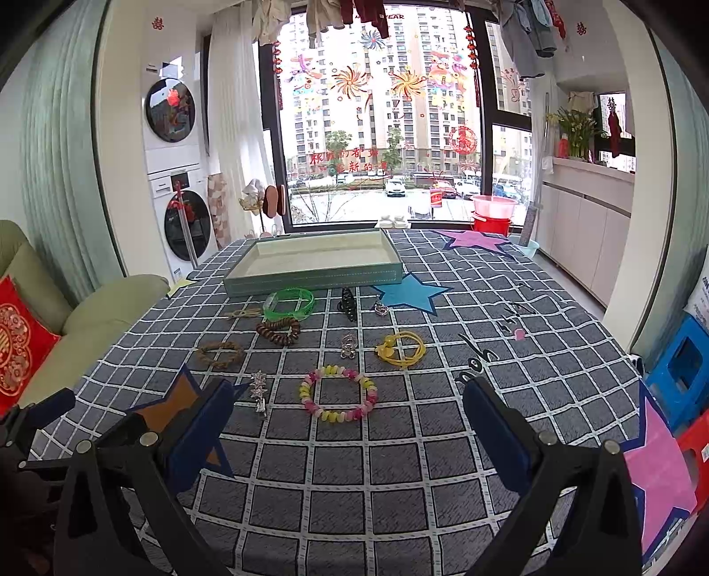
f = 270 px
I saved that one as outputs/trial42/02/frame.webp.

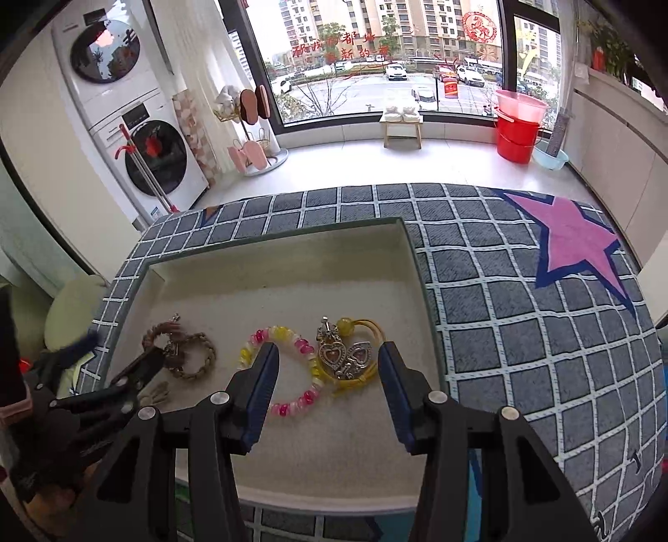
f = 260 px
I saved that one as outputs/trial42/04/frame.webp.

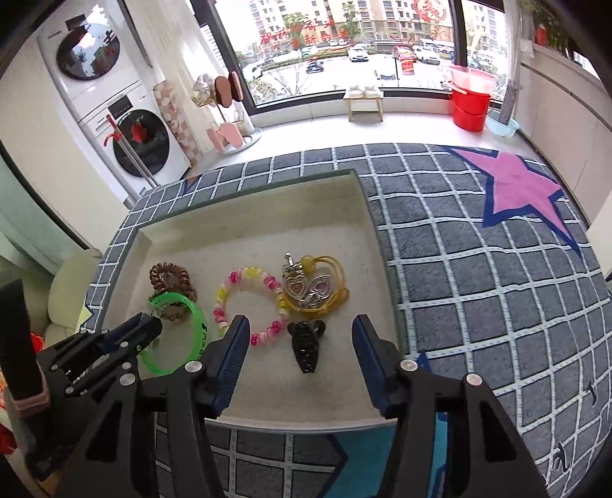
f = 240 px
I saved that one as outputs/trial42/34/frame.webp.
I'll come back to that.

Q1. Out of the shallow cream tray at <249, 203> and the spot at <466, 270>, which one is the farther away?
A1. The shallow cream tray at <249, 203>.

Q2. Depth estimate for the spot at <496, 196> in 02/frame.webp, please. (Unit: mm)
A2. Approximately 1882 mm.

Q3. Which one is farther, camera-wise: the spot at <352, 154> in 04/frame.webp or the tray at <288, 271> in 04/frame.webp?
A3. The spot at <352, 154> in 04/frame.webp.

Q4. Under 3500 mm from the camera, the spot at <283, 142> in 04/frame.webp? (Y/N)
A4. Y.

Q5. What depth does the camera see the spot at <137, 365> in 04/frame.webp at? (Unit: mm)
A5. Approximately 130 mm.

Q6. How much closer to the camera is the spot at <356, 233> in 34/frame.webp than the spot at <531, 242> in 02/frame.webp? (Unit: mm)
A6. 1645 mm.

